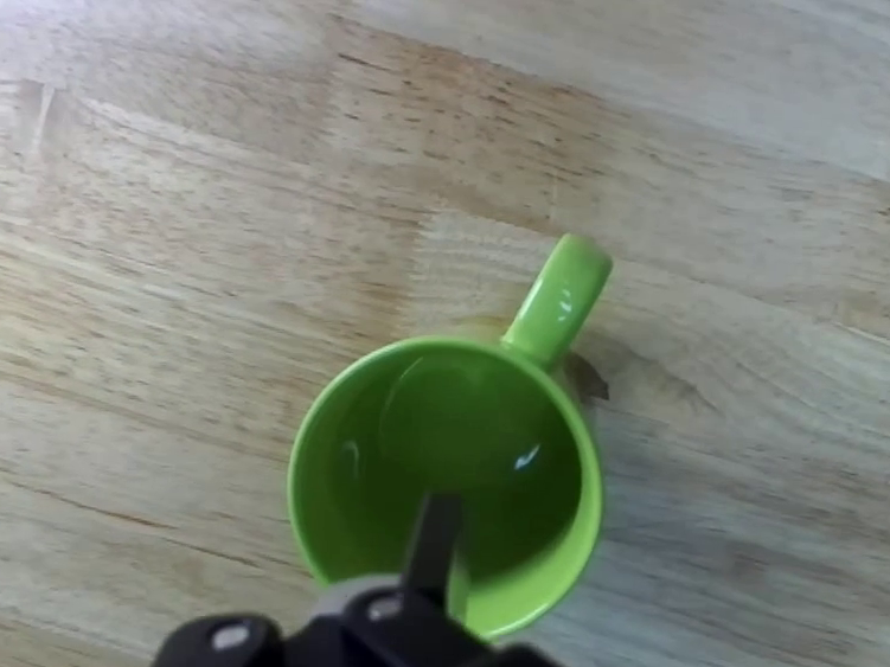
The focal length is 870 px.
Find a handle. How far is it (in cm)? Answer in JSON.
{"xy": [576, 270], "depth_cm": 24.1}
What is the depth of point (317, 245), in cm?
31.8
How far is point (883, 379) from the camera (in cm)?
31.8
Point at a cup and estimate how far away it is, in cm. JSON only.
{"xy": [449, 415], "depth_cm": 32.5}
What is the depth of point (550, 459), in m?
0.325
